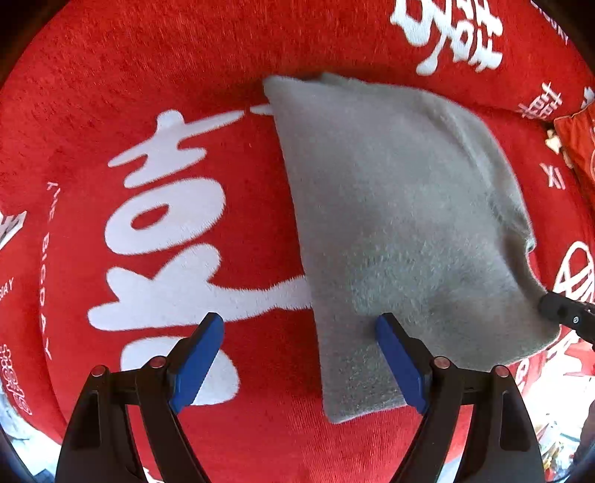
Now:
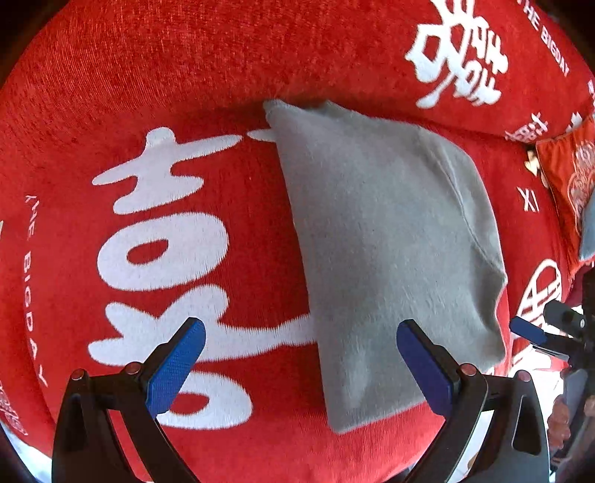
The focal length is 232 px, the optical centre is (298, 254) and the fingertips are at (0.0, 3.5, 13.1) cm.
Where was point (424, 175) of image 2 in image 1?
[430, 134]
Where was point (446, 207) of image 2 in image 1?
[457, 164]
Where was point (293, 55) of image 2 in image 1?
[279, 29]
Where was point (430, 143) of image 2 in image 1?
[433, 103]
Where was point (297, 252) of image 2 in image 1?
[292, 212]
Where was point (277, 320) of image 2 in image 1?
[270, 281]
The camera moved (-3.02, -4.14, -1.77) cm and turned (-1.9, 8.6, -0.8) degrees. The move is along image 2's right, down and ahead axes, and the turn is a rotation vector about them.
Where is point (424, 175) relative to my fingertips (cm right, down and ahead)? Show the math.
Same point in image 1: (430, 134)
Lens distortion: too large to triangulate
Estimated depth ~ 19.3 cm
Right of the camera ~ 12.3 cm
Down from the camera ~ -7.8 cm
From the fingertips = (right, down, depth) - fingertips = (12.3, -7.8, 19.3) - (0.0, 3.5, 13.1) = (12.3, -11.3, 6.2) cm
Between the fingers? no
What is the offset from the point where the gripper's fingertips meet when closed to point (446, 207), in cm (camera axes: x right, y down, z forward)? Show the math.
Same point in image 1: (457, 164)
Lens distortion: too large to triangulate
Estimated depth ~ 18.8 cm
Right of the camera ~ 14.4 cm
Down from the camera ~ -4.6 cm
From the fingertips = (right, down, depth) - fingertips = (14.4, -4.6, 18.8) - (0.0, 3.5, 13.1) = (14.4, -8.1, 5.7) cm
Between the fingers? no
